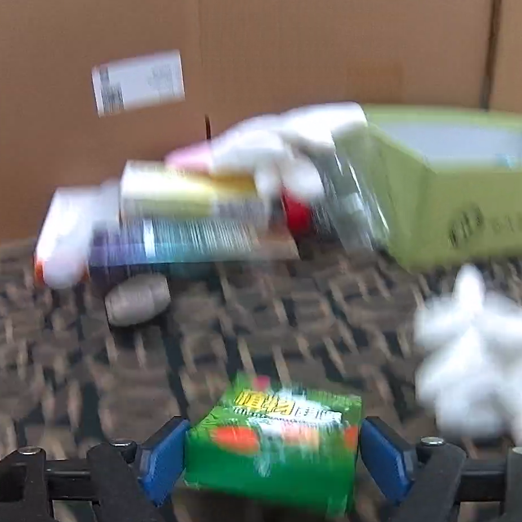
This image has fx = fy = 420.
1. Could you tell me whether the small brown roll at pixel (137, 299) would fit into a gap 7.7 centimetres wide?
Yes.
